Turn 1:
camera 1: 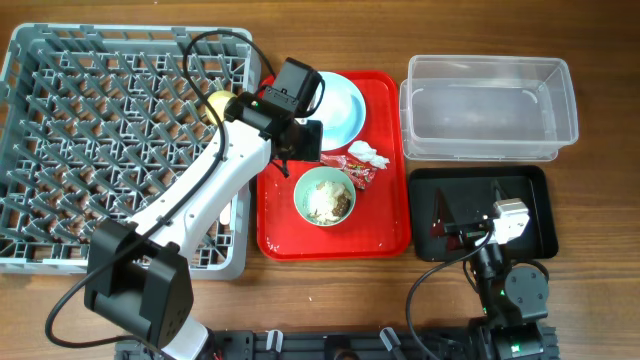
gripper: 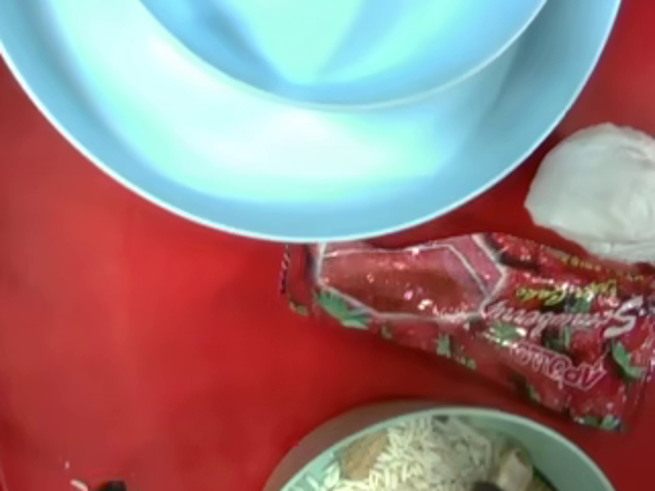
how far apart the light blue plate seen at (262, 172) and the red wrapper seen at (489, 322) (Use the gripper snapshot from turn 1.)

89 mm

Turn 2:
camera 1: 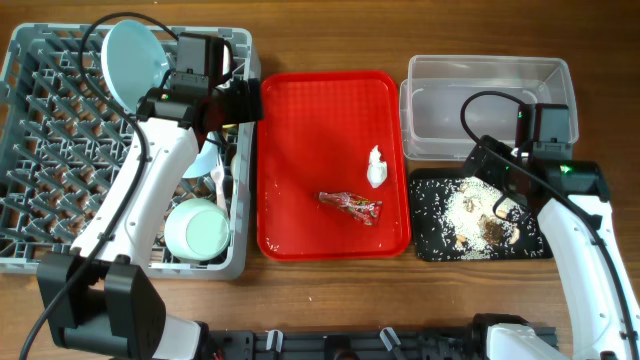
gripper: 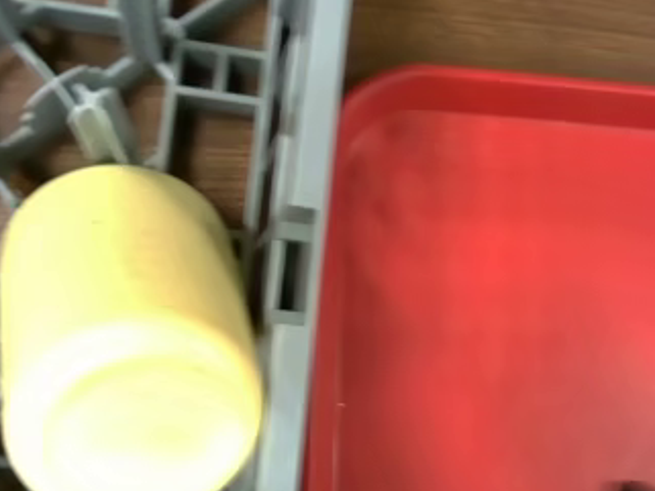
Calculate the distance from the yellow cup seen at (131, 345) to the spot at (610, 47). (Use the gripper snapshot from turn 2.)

264 mm

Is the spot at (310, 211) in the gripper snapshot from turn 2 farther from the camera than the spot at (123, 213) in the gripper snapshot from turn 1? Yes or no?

no

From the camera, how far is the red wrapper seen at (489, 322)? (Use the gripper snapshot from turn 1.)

219 mm

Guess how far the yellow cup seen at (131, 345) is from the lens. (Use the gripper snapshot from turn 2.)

134 mm

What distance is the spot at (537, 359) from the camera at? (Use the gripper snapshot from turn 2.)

273 mm

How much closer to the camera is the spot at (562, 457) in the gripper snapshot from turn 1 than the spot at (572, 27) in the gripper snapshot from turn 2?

98 mm

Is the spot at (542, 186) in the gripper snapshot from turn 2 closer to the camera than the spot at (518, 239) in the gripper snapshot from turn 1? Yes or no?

no

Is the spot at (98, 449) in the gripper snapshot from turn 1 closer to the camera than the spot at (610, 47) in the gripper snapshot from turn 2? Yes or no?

yes

